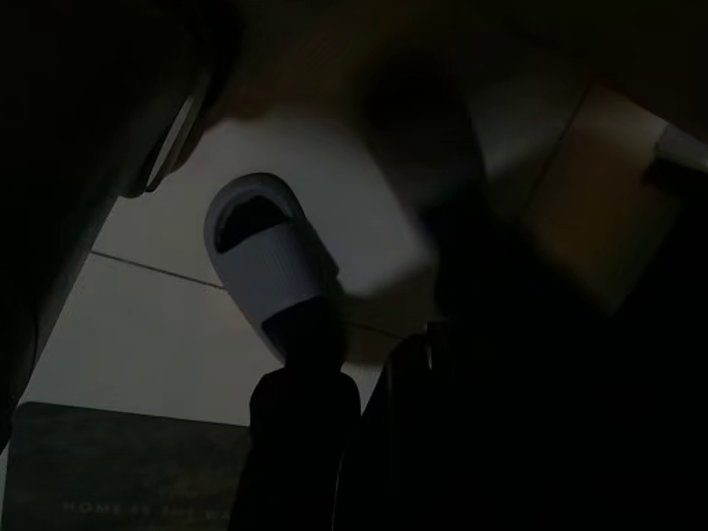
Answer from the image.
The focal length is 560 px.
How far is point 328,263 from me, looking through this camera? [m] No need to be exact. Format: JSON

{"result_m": 0.63}

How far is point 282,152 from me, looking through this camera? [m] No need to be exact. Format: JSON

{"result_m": 0.56}

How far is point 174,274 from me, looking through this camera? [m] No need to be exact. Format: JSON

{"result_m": 0.62}

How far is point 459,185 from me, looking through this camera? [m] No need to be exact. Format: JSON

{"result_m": 0.61}

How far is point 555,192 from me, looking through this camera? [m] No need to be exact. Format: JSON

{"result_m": 0.68}

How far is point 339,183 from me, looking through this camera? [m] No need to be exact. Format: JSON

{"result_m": 0.59}

